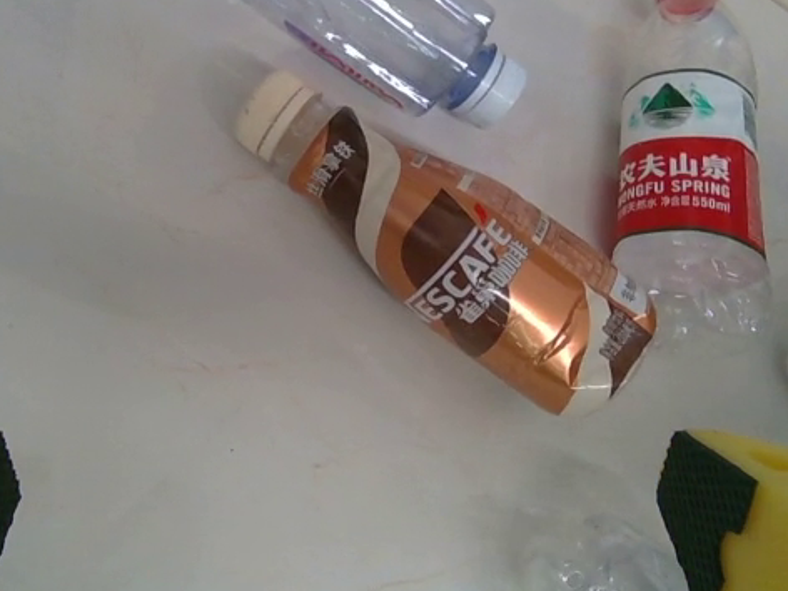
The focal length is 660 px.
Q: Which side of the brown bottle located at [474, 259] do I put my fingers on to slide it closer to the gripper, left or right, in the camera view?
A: right
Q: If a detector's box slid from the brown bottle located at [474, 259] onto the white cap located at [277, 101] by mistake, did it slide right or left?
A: left
